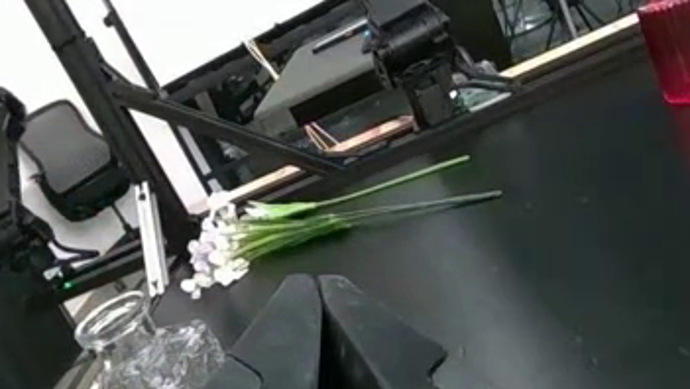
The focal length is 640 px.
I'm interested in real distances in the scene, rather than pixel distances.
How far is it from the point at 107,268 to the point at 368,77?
52.5cm

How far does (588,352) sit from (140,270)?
639 millimetres

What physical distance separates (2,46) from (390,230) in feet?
9.780

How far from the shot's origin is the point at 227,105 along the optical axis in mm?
3391

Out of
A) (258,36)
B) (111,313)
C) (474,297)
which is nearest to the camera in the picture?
(111,313)

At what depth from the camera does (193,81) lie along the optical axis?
333.7 cm

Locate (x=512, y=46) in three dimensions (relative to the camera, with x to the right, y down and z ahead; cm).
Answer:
(27.0, -24.5, 109.3)

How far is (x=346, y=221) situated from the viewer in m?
0.651

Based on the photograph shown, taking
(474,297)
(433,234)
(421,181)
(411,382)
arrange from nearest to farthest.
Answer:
1. (411,382)
2. (474,297)
3. (433,234)
4. (421,181)

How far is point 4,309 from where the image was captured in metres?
2.345

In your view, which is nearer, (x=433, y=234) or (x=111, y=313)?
(x=111, y=313)

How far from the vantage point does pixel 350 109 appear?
1.072 metres

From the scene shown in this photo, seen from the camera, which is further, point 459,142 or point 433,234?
point 459,142

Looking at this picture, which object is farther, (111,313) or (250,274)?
(250,274)

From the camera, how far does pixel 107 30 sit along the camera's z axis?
328.4 centimetres

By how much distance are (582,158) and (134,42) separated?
3.178m

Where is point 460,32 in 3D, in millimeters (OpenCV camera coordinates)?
(186, -268, 1084)

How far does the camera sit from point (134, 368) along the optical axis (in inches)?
13.40

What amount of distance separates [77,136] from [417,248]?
10.471 ft

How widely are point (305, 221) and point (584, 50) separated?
1.277 ft

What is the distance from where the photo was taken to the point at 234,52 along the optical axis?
3.311 metres

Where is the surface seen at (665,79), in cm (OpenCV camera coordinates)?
(26.4, -9.6, 56.7)

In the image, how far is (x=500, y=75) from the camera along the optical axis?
0.777 metres
